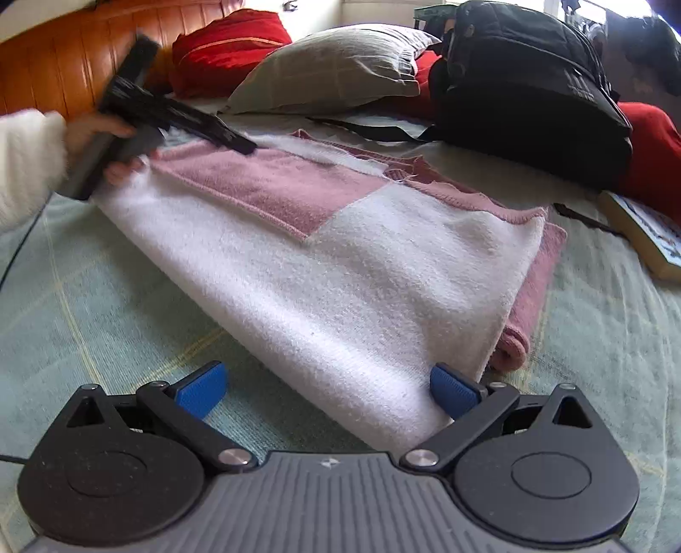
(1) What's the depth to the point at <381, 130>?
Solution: 17.1 in
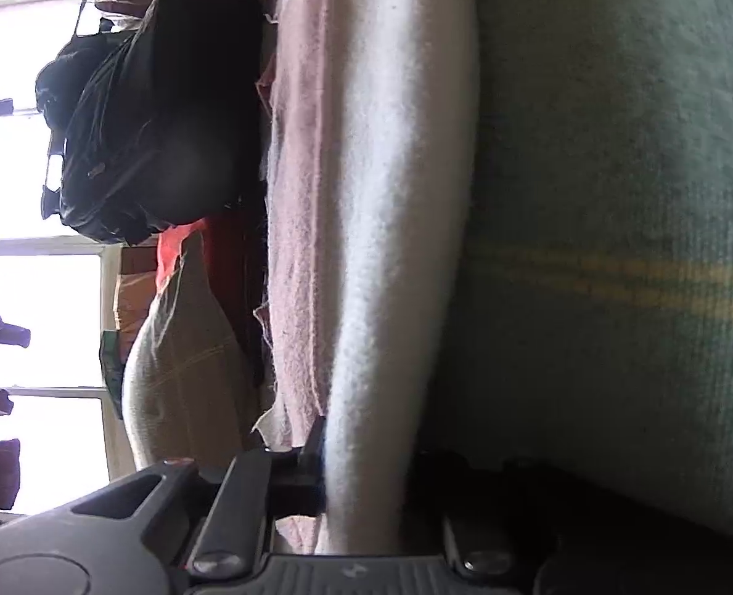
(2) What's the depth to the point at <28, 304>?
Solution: 79.6 in
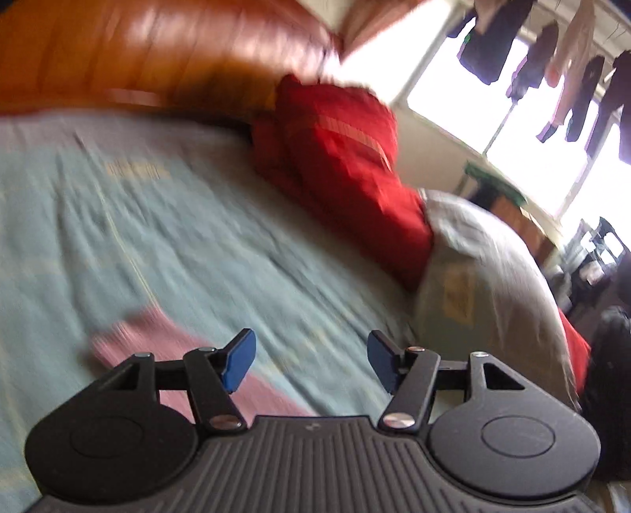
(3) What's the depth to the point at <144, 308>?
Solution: 8.5 in
